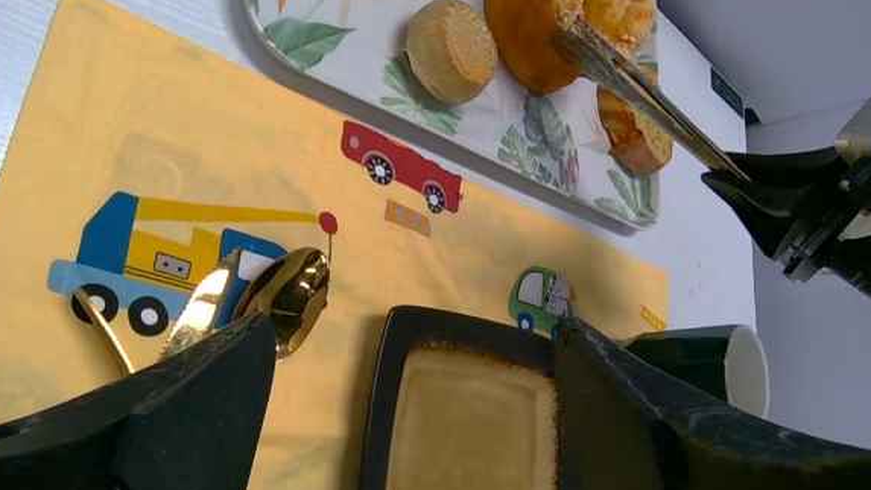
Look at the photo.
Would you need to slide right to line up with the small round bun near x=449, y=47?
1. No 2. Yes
2
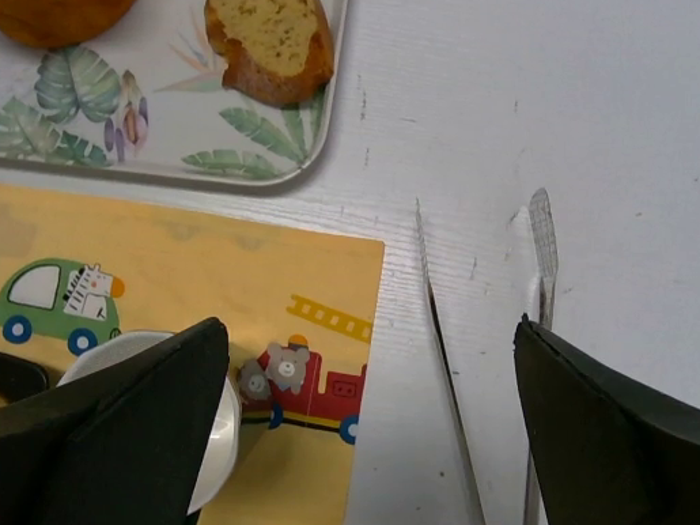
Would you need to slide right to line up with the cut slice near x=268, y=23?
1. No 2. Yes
1
